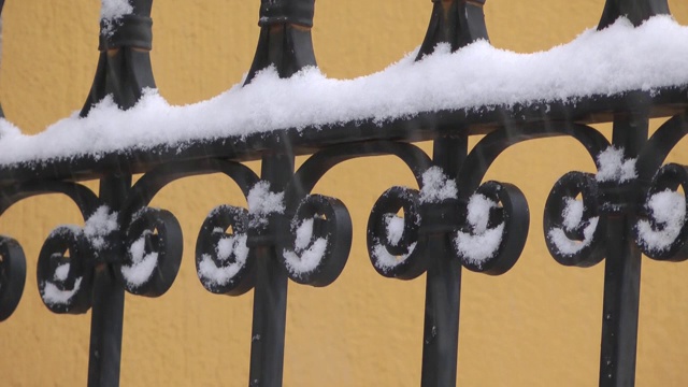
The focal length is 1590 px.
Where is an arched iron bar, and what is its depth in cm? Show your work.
Location: (516, 137)
Edges: (459, 171), (595, 129)
Size in the image = √((595 − 459)² + (171 − 129)²) = 142 px
Actual size ≈ 9.7 cm
Depth = focal length × actual size ÷ size in the image = 1590 × 9.7 ÷ 142 = 108.6 cm
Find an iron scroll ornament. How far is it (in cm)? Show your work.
Location: (330, 212)
Edges: (287, 272), (383, 141)
Size in the image = √((383 − 287)² + (272 − 141)²) = 162 px
Actual size ≈ 11.9 cm
Depth = focal length × actual size ÷ size in the image = 1590 × 11.9 ÷ 162 = 116.8 cm
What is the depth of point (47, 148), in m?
1.37
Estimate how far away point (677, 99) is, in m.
0.99
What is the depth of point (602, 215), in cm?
103.9
